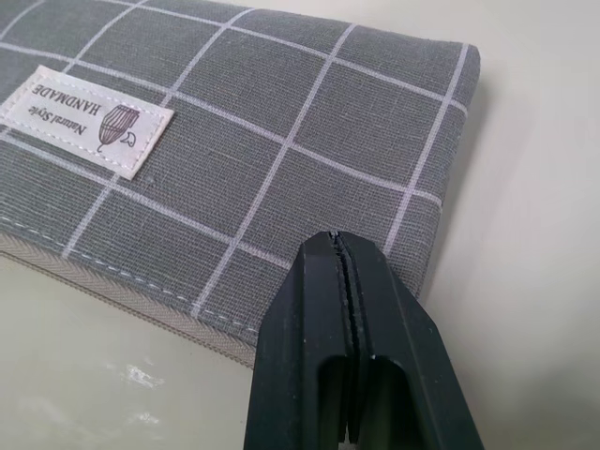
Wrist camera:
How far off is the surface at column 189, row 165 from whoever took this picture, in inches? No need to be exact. 4
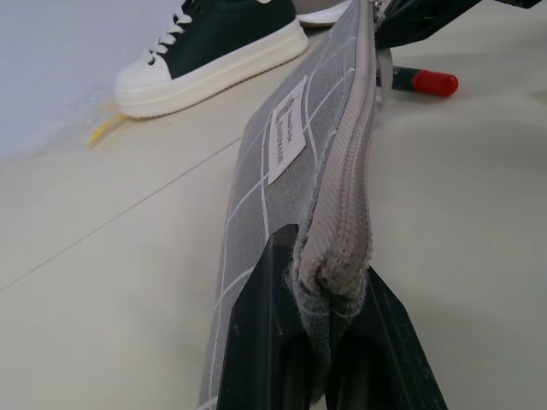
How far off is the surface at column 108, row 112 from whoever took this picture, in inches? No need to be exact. 19
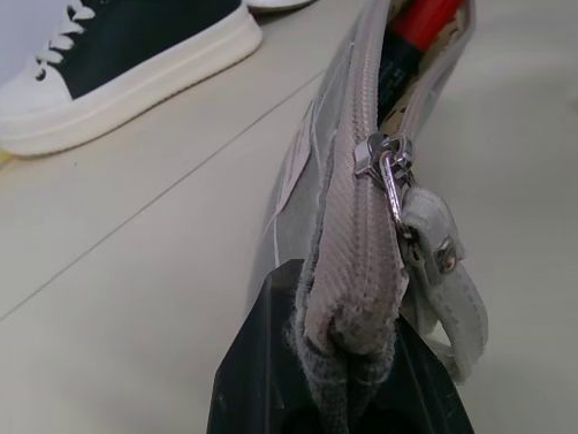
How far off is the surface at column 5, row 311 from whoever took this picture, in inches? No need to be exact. 9
